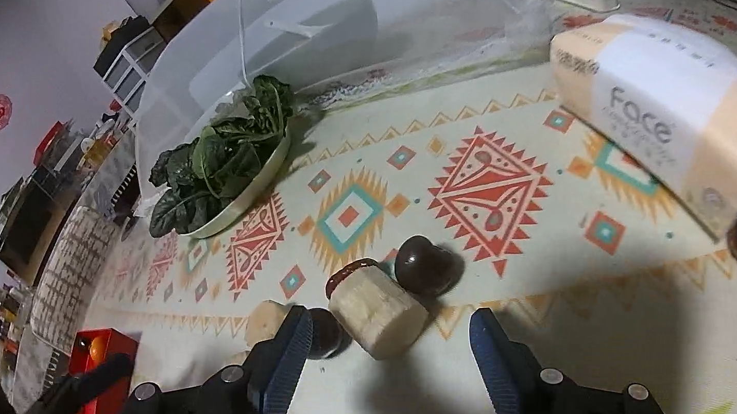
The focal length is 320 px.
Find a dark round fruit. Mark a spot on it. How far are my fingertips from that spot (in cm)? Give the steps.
Where the fingertips would meet: at (391, 317), depth ~ 12.9 cm
Dark round fruit: at (424, 268), depth ~ 13.7 cm
Ahead = object depth - fingertip depth = 13.7 - 12.9 = 0.8 cm
Right of the fingertips ~ 1.4 cm
Down from the fingertips ~ -2.0 cm
Straight-line distance = sqrt(ahead**2 + right**2 + down**2) = sqrt(0.8**2 + 1.4**2 + (-2.0)**2) = 2.6 cm
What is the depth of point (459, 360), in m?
0.127
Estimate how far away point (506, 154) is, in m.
0.181
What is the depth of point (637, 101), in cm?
10.6
